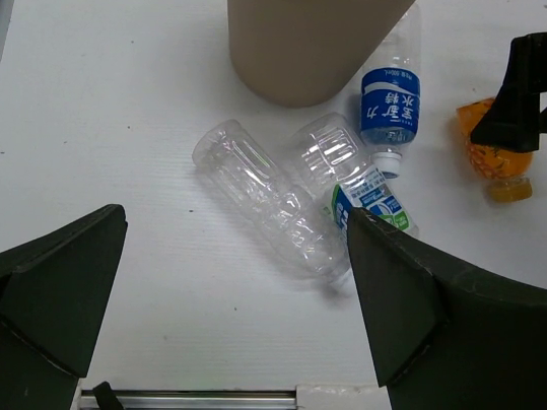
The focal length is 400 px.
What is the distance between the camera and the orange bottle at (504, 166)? 42.2 centimeters
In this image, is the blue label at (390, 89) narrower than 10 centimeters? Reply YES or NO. YES
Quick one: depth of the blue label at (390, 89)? 42.1 centimeters
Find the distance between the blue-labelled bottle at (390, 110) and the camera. 41.6 centimeters
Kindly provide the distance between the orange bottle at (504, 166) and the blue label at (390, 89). 14.9 centimeters
